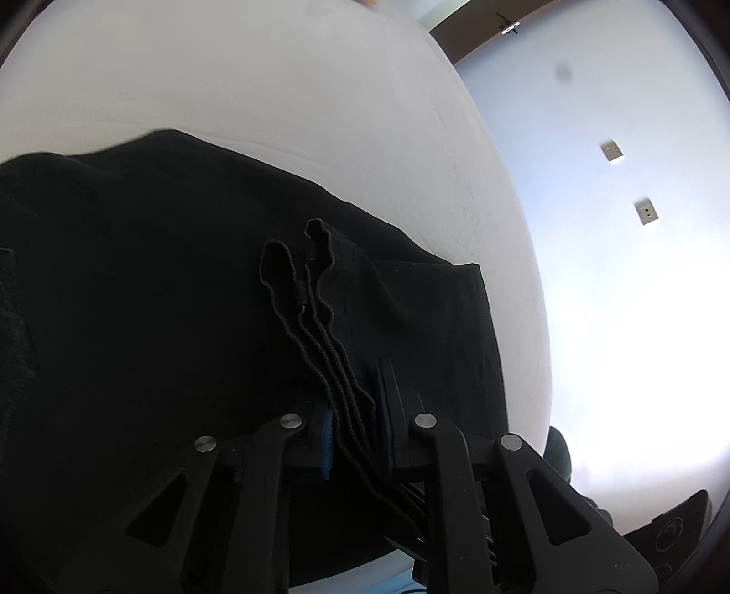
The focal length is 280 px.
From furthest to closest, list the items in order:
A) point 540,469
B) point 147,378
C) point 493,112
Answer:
point 493,112
point 147,378
point 540,469

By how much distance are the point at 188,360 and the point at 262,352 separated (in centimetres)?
3.2

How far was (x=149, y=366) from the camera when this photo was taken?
8.8 centimetres

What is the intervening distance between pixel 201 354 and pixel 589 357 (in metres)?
1.394

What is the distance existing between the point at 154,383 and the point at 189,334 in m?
0.026

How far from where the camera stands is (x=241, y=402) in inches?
3.98

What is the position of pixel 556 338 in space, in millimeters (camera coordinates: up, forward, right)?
(-196, 1063, 916)

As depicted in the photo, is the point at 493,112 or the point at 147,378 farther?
the point at 493,112

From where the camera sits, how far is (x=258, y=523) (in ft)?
0.125

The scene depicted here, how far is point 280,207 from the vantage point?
13.9 cm

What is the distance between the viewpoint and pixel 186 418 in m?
0.087

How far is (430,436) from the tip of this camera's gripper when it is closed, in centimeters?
6.8

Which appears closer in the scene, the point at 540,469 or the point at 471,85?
the point at 540,469

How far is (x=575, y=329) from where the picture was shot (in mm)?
993

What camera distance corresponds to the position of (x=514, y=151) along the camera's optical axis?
1266 millimetres

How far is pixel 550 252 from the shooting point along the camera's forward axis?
3.594 ft

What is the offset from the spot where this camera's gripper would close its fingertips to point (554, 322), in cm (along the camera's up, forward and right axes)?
(-8.5, 94.7, 90.4)

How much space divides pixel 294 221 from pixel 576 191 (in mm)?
1408

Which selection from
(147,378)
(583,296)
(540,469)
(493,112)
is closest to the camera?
(540,469)

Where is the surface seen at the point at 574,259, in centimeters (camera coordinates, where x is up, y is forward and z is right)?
(16.8, 99.5, 97.5)

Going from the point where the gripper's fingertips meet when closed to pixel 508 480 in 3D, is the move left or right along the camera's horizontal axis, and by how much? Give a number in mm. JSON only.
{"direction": "right", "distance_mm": 35}

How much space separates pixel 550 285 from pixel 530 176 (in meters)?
0.572

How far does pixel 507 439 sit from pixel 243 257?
0.406ft

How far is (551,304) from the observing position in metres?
1.091

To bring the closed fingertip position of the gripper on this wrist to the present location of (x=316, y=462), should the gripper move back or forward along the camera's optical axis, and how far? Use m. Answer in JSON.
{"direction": "back", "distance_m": 0.071}

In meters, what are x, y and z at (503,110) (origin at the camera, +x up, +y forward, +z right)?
(1.198, 1.352, 0.936)
